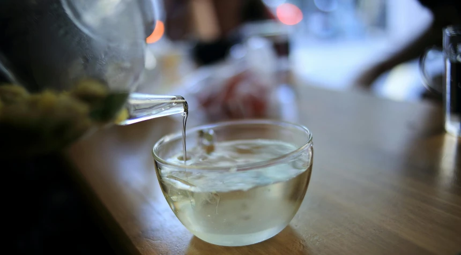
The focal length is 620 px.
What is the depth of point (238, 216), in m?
0.318
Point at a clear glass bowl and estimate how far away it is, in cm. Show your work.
Pixel: (236, 185)
Edges: (163, 194), (310, 171)
Size in pixels = sqrt((310 - 163)**2 + (194 - 171)**2) = 149 px
Actual size ~ 7.7 cm
Depth = focal length * actual size / size in pixels = 620 * 7.7 / 149 = 32.0 cm
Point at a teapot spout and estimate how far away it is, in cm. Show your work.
Pixel: (151, 107)
Edges: (117, 123), (186, 102)
Size in pixels = sqrt((186 - 117)**2 + (123 - 102)**2) = 72 px
Actual size ~ 3.9 cm
Depth = focal length * actual size / size in pixels = 620 * 3.9 / 72 = 33.6 cm
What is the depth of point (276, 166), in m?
0.317
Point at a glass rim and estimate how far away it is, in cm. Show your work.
Pixel: (241, 166)
Edges: (152, 151), (312, 139)
Size in pixels = sqrt((312 - 152)**2 + (151 - 139)**2) = 160 px
Actual size ~ 8.6 cm
Depth = focal length * actual size / size in pixels = 620 * 8.6 / 160 = 33.3 cm
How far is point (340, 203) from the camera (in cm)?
36.8
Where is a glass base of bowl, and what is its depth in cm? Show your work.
Pixel: (238, 238)
Edges: (195, 235), (286, 225)
Size in pixels = sqrt((286 - 195)**2 + (235 - 225)**2) = 92 px
Actual size ~ 4.9 cm
Depth = focal length * actual size / size in pixels = 620 * 4.9 / 92 = 33.0 cm
